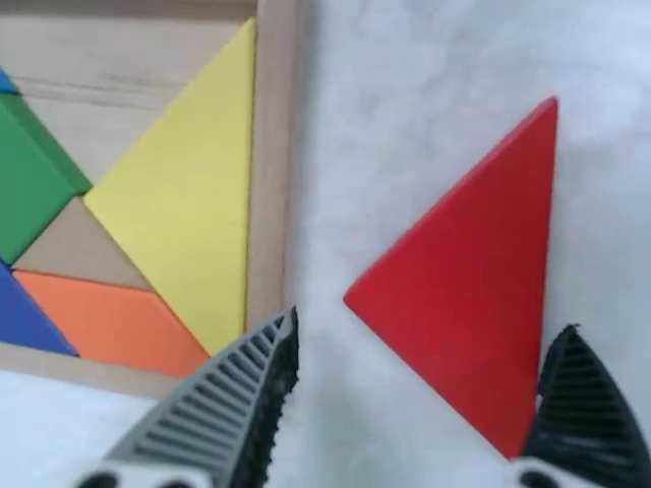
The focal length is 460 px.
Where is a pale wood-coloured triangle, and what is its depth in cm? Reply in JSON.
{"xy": [86, 245], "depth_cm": 14.2}
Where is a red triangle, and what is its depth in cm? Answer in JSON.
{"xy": [478, 276], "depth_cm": 12.1}
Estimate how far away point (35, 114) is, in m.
0.142
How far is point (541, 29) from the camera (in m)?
0.107
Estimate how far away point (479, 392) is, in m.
0.127
